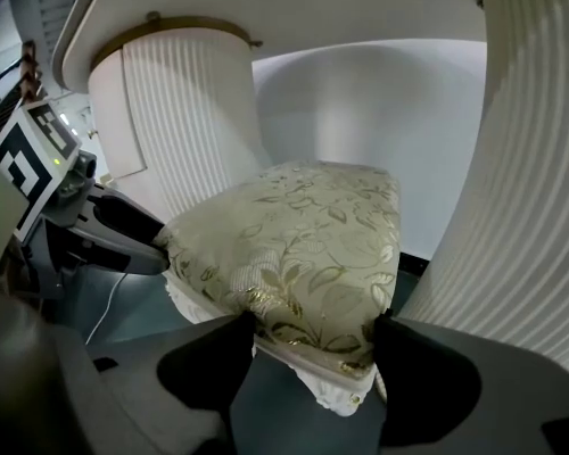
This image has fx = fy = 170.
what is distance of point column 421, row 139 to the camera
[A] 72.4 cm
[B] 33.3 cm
B
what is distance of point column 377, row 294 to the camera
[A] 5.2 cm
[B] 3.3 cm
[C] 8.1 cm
C
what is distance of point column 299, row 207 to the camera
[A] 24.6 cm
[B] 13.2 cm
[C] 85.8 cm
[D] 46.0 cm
B
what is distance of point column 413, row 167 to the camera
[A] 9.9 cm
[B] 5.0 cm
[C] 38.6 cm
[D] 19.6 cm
C
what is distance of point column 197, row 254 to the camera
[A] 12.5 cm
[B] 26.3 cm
A
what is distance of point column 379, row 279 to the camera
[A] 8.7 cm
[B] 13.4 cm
A
